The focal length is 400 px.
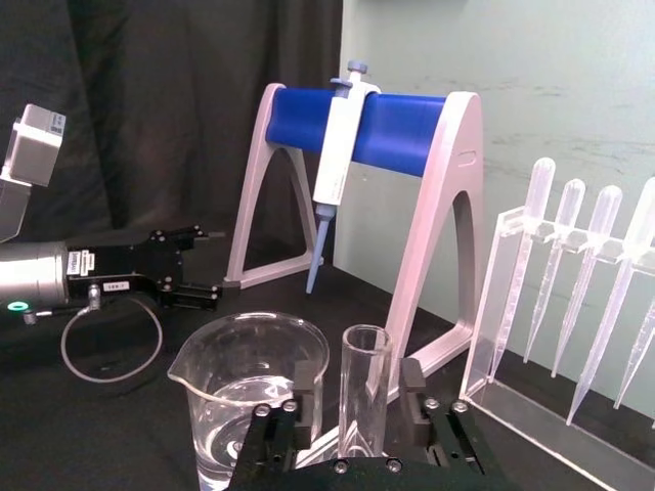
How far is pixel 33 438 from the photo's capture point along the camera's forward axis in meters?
0.329

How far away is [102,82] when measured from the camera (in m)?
0.676

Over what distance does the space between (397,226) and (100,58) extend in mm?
654

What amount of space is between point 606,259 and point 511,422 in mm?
173

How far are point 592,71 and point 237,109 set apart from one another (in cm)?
61.9

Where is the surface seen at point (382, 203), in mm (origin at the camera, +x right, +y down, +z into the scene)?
(129, -101, 937)

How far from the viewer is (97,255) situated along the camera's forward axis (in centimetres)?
37.2

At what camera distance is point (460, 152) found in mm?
329

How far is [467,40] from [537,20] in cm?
11.6

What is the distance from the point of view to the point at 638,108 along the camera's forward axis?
1.820 feet

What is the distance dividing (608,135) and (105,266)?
67.9 cm

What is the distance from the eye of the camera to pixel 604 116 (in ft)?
1.915

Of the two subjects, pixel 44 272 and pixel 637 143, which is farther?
pixel 637 143

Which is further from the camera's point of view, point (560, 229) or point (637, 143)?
point (637, 143)

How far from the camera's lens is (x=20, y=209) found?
0.292 meters

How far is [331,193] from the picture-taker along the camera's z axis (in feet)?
1.312

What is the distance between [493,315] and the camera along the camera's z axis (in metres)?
0.350

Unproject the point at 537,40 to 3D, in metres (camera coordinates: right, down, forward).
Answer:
(0.328, -0.321, 0.620)

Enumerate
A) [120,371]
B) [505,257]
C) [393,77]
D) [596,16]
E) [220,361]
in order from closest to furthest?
[220,361], [505,257], [120,371], [596,16], [393,77]

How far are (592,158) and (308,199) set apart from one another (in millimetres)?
437

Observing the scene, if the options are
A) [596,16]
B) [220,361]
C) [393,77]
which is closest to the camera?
[220,361]

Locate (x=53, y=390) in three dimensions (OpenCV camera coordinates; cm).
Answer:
(-25.9, 13.7, 37.8)

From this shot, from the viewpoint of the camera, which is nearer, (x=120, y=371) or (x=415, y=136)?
(x=415, y=136)
